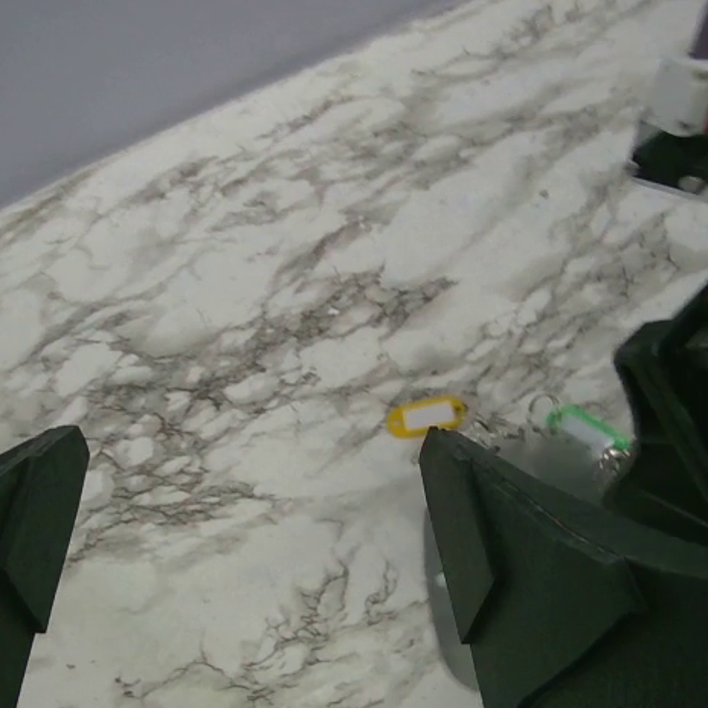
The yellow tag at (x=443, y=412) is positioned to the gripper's right.
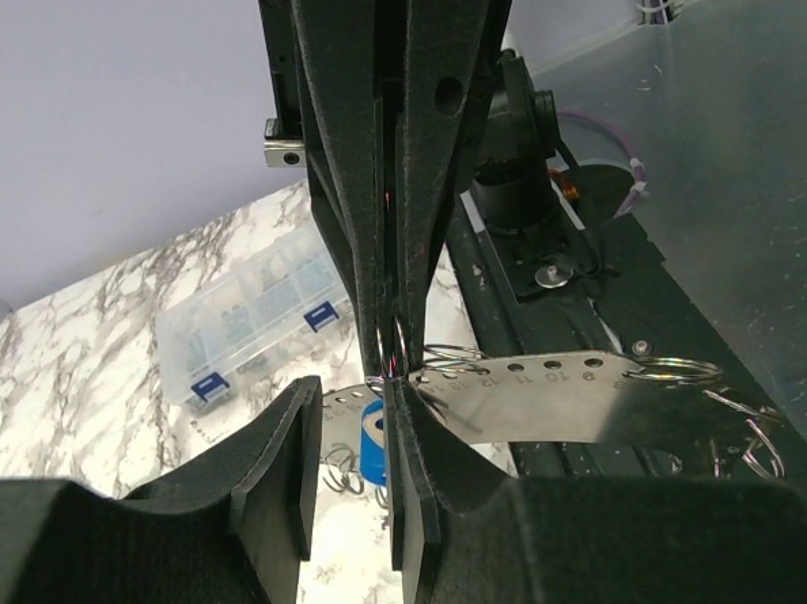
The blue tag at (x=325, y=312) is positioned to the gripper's left.
